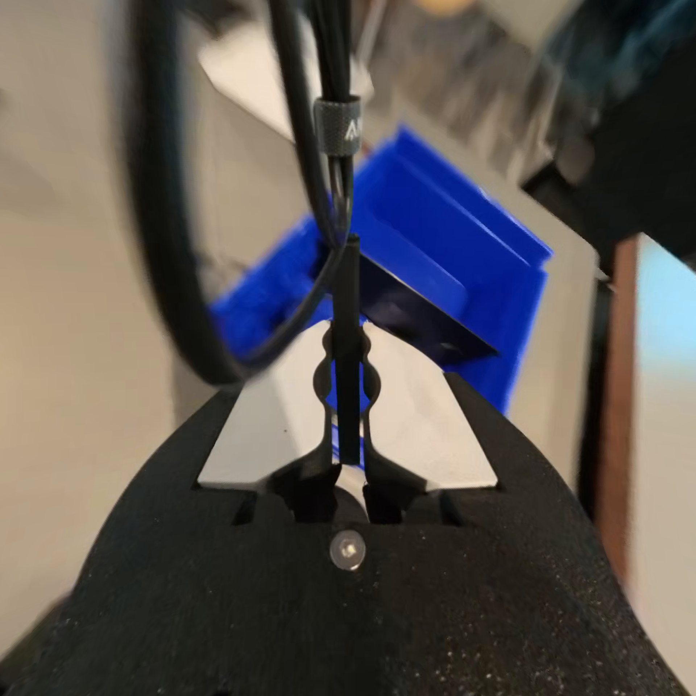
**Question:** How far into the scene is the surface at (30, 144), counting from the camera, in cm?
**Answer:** 26.6 cm.

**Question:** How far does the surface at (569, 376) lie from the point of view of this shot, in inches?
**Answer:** 16.5 in.

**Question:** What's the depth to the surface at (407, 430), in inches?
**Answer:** 2.9 in.

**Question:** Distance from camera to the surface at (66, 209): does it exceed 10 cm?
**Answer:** Yes.

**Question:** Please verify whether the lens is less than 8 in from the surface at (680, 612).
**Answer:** No.

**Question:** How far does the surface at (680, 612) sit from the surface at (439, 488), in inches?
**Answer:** 17.4 in.

